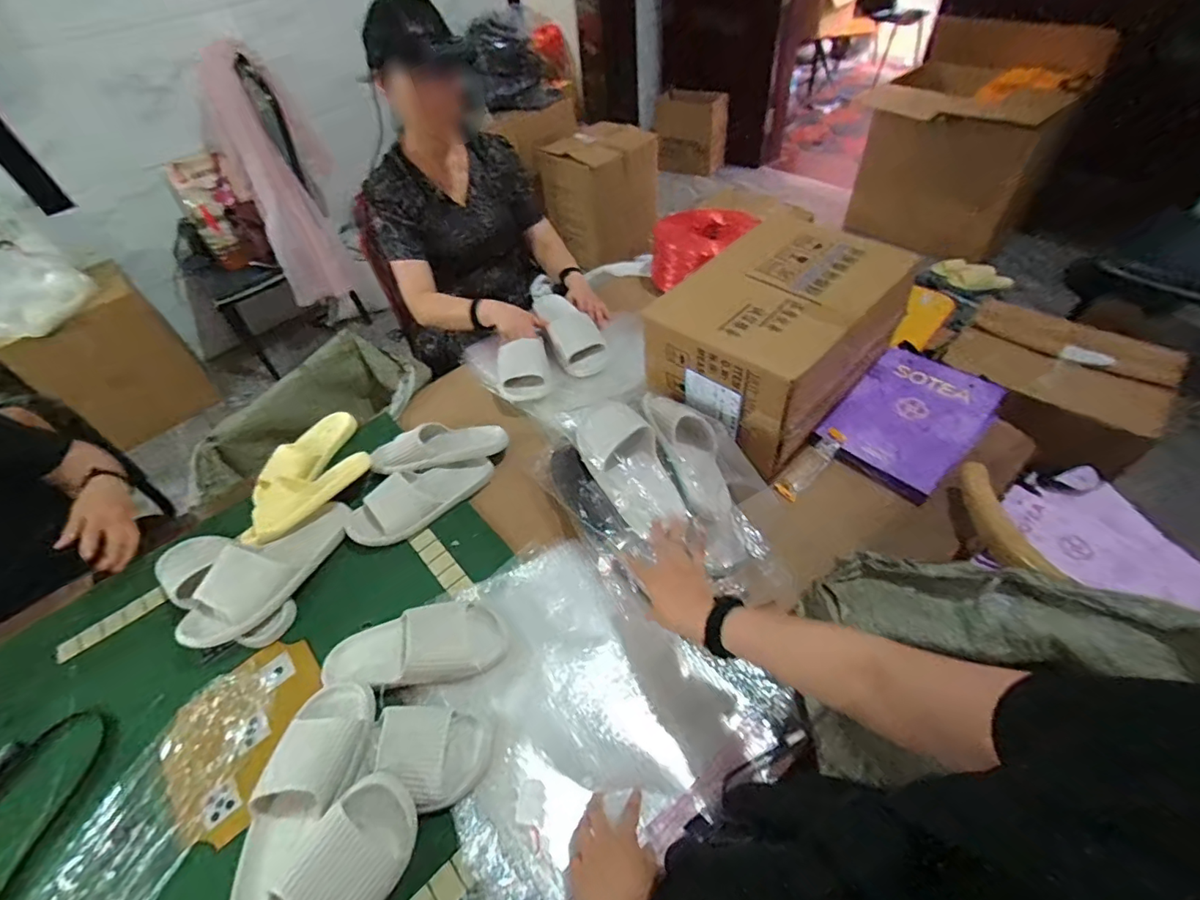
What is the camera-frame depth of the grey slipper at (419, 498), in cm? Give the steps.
Edge pixels: (360, 545), (485, 460)
True size parallel to the image plane ≈ 26.6 cm
Size in pixels = sqrt((485 - 360)^2 + (545 - 460)^2) = 151 px
Focal length ≈ 510 px
Distance from the camera = focal length * true size / size in pixels = 510 * 26.6 / 151 = 89.8 cm
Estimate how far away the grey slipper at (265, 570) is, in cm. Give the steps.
Edge pixels: (334, 503), (203, 650)
True size parallel to the image plane ≈ 32.0 cm
Size in pixels = sqrt((334 - 203)^2 + (650 - 503)^2) = 197 px
Distance from the camera = focal length * true size / size in pixels = 510 * 32.0 / 197 = 82.8 cm
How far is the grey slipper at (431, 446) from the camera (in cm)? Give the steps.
Edge pixels: (370, 457), (506, 432)
True size parallel to the image plane ≈ 26.2 cm
Size in pixels = sqrt((506 - 370)^2 + (457 - 432)^2) = 138 px
Distance from the camera = focal length * true size / size in pixels = 510 * 26.2 / 138 = 96.8 cm
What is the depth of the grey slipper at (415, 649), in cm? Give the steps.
Edge pixels: (321, 666), (505, 630)
True size parallel to the image plane ≈ 26.8 cm
Size in pixels = sqrt((505 - 321)^2 + (666 - 630)^2) = 187 px
Distance from the camera = focal length * true size / size in pixels = 510 * 26.8 / 187 = 73.1 cm
